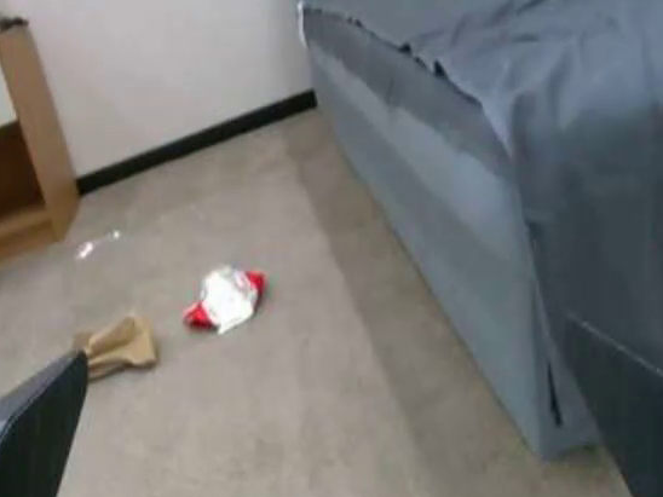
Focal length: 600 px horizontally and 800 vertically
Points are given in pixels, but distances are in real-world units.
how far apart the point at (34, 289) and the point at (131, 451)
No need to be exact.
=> 72cm.
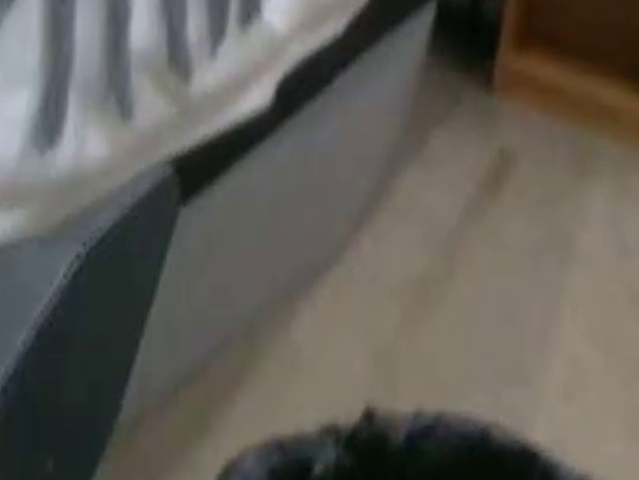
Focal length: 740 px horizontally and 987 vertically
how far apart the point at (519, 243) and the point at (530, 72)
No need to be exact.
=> 54cm.
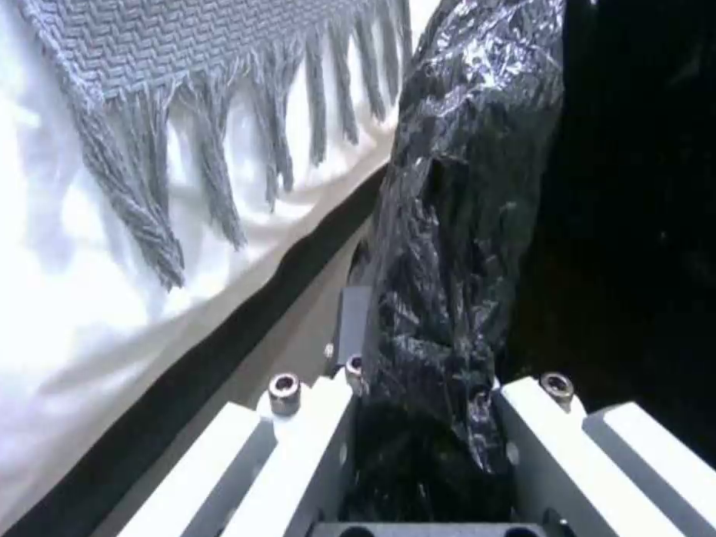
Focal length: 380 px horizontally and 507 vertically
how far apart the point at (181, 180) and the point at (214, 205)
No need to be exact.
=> 3cm.
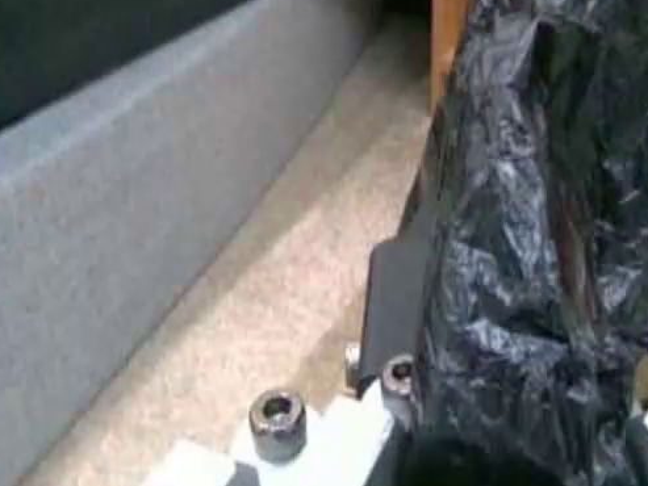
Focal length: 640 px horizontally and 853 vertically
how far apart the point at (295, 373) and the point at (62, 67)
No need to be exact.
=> 26cm.
